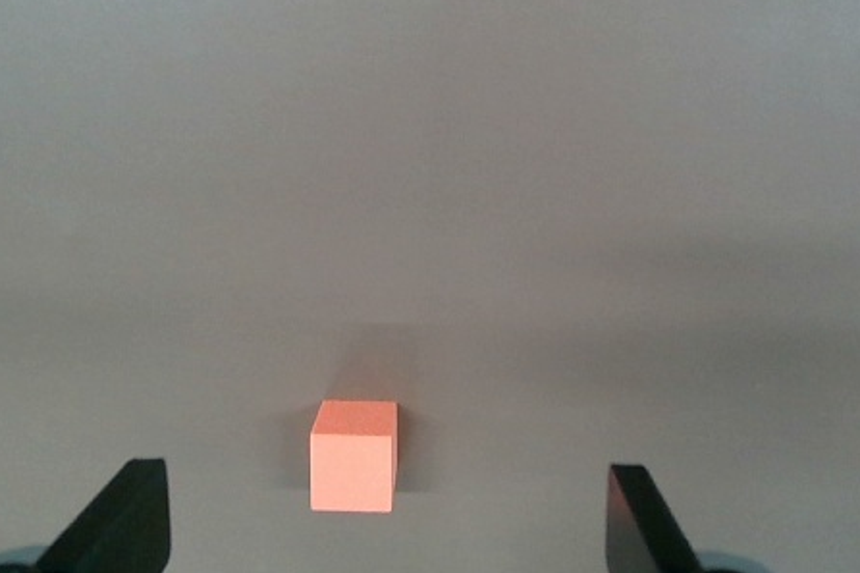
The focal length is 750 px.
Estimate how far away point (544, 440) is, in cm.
60.2
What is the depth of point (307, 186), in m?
0.561
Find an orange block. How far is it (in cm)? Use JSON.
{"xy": [355, 429], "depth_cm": 55.2}
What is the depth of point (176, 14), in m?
0.537
